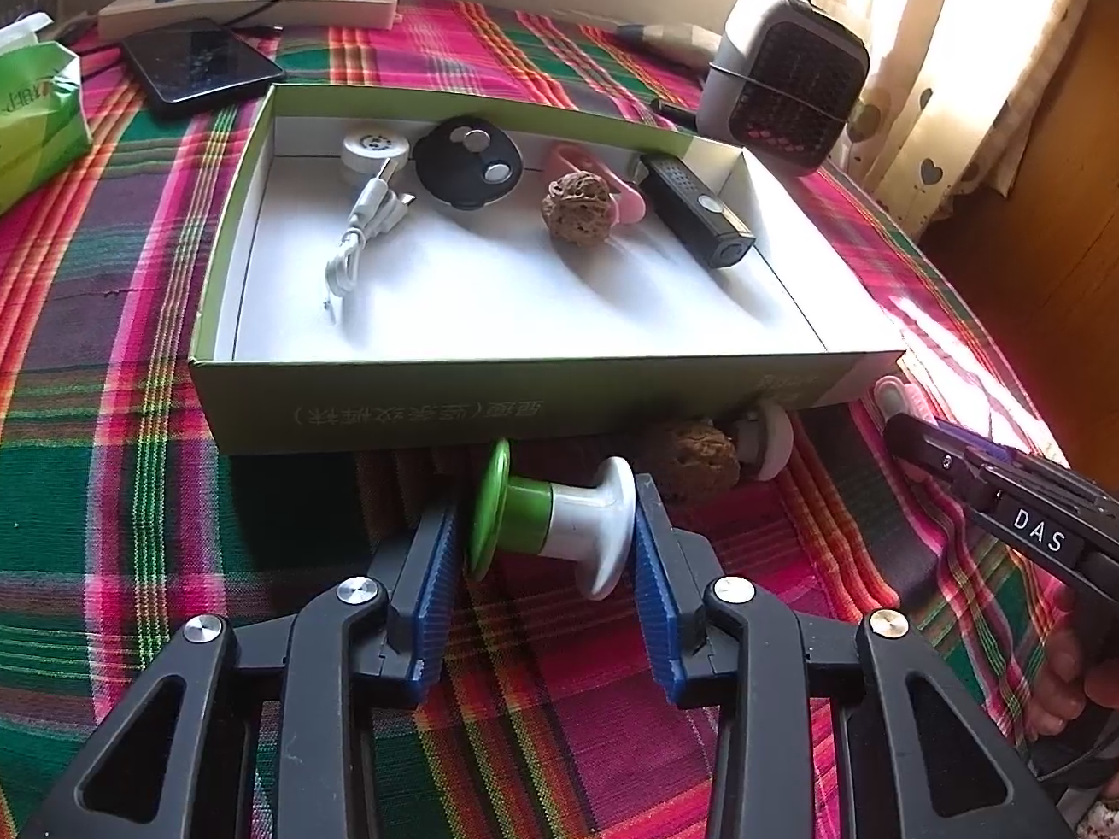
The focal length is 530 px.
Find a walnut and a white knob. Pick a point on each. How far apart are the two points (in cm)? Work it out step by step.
Walnut: pixel (694, 460), depth ≈ 12.8 cm
White knob: pixel (766, 447), depth ≈ 14.7 cm
Offset across the image ≈ 2.9 cm
Depth offset = 14.7 − 12.8 = 1.9 cm
Straight-line distance = √(offset across the image² + depth offset²) = √(2.9² + 1.9²) = 3.5 cm
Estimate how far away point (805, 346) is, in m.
0.217
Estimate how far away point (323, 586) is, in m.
0.105
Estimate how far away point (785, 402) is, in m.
0.173
